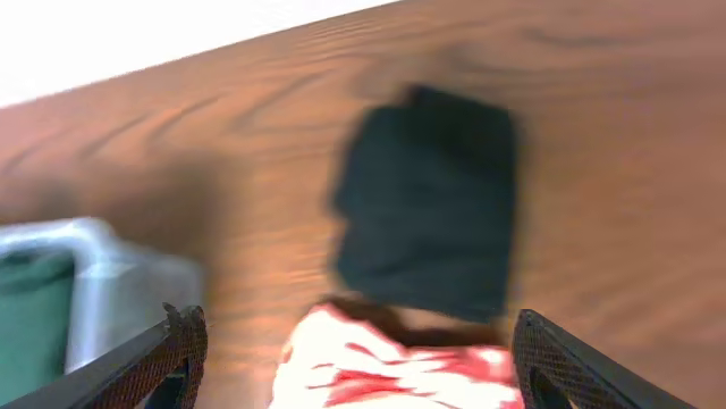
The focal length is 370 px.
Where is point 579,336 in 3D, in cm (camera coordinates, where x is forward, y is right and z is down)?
(27.4, 16.5, 10.0)

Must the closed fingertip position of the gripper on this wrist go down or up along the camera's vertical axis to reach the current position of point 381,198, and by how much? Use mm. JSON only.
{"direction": "up", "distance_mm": 38}

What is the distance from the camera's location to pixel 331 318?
11.65 inches

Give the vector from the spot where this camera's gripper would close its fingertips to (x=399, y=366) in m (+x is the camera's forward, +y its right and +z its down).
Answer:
(0.175, 0.030, 0.085)

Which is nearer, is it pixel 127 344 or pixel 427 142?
pixel 127 344

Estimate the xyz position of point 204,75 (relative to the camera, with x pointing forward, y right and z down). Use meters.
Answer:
(0.409, -0.173, -0.142)

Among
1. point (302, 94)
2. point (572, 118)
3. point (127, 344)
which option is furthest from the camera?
point (302, 94)

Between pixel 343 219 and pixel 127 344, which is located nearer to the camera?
pixel 127 344

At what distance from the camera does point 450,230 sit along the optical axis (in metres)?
0.269

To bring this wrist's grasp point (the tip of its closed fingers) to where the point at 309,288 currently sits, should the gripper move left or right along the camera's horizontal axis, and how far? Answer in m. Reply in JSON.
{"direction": "left", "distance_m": 0.045}

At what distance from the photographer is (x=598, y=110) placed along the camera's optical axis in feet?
0.996

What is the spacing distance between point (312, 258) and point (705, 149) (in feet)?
1.069

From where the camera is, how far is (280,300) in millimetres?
335

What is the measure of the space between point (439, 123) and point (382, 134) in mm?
44

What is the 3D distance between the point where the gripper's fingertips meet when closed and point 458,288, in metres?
0.183

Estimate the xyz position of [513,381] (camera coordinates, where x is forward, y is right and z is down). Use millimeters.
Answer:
(250, 105, 122)

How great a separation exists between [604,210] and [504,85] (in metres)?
0.133

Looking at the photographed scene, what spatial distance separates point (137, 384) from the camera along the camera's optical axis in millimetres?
66

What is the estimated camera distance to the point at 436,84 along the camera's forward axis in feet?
1.121

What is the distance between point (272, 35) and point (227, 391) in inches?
14.09

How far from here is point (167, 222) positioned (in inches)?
15.02

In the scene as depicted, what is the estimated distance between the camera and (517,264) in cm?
29.4

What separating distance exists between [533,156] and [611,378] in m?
0.275

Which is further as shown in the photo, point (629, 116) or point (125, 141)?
point (125, 141)

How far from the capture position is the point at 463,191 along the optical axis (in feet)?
0.894

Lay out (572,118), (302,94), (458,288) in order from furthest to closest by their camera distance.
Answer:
(302,94) > (572,118) > (458,288)

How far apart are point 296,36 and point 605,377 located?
0.402 metres
